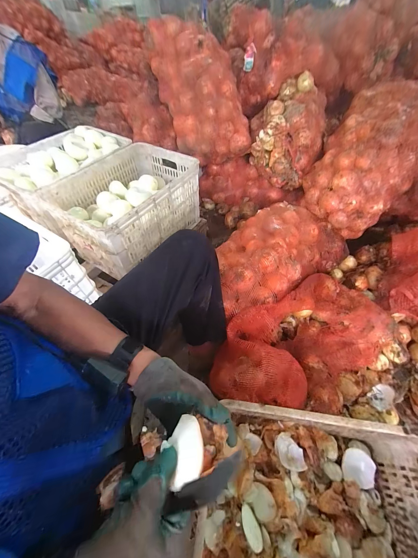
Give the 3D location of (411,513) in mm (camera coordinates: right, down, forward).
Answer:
(488, 562, 520)

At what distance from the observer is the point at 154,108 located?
1.04 m

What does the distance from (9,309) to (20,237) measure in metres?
0.11

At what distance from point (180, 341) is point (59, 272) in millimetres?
500

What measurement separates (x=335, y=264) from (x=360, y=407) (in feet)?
1.76

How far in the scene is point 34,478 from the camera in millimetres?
213

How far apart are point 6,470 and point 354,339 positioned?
831 mm

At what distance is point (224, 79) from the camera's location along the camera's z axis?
935 mm

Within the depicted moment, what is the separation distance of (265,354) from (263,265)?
29.0 cm

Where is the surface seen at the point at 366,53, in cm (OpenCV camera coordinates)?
(75.7, -108.7, 104.3)

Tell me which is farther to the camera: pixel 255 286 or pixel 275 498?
pixel 255 286

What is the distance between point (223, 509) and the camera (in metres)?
0.51

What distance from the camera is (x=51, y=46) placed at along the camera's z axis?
5.991ft

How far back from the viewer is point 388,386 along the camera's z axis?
0.71 meters

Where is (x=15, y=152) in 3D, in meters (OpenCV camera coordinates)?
(-0.818, -0.532, 0.913)

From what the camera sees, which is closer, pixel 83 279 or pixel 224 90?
pixel 83 279

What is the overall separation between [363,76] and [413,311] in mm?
1188

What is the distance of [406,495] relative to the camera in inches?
21.06

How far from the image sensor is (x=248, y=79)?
3.357 feet

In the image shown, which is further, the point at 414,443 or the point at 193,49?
the point at 193,49

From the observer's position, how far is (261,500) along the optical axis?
50.3 centimetres

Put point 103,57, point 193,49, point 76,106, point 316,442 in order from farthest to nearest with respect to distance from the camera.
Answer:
point 76,106 → point 103,57 → point 193,49 → point 316,442

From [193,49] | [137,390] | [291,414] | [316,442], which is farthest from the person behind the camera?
[193,49]
